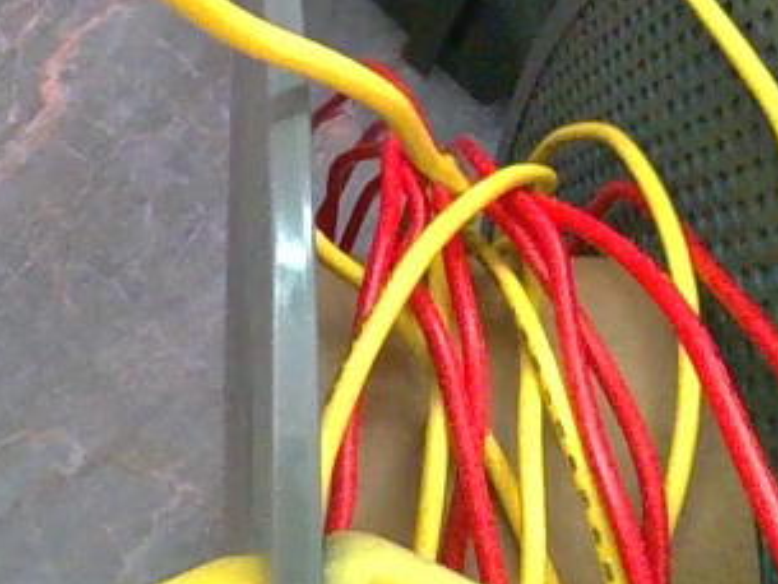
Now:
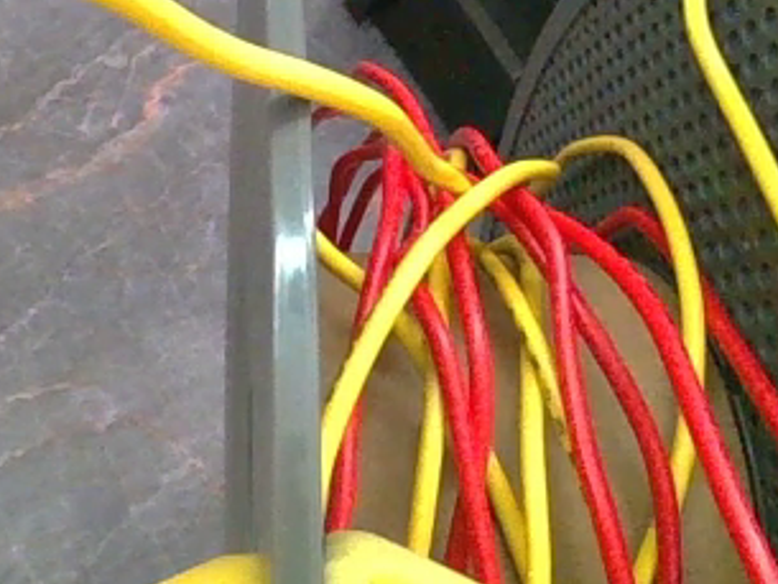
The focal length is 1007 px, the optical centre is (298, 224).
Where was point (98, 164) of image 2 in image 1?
[3, 170]
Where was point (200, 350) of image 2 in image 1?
[165, 357]
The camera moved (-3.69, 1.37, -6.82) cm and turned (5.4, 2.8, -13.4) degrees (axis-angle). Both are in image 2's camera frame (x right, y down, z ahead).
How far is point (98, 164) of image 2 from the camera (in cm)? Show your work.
Match in image 1: (3, 170)
Lens distortion: small
Corrected for the turn = (3, 170) rotated by (-5.4, -2.8, 13.4) degrees = (-40, 191)
Parallax in x = -40 − 98 = -138 px
Pixels from centre = -40 − 298 = -338 px
Depth = (focal length × move right − pixels from centre × move ahead) / parallax = (1007 × (-3.69) − (-338) × (-6.82)) / (-138) = (-3715.83 − 2305.16) / (-138) = -6020.99 / (-138) = 43.6 cm
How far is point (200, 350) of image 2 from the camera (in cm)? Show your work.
Match in image 1: (165, 357)
Lens distortion: small
Corrected for the turn = (165, 357) rotated by (-5.4, -2.8, 13.4) degrees = (73, 414)
Parallax in x = 73 − 200 = -127 px
Pixels from centre = 73 − 298 = -225 px
Depth = (focal length × move right − pixels from centre × move ahead) / parallax = (1007 × (-3.69) − (-225) × (-6.82)) / (-127) = (-3715.83 − 1534.5) / (-127) = -5250.33 / (-127) = 41.3 cm
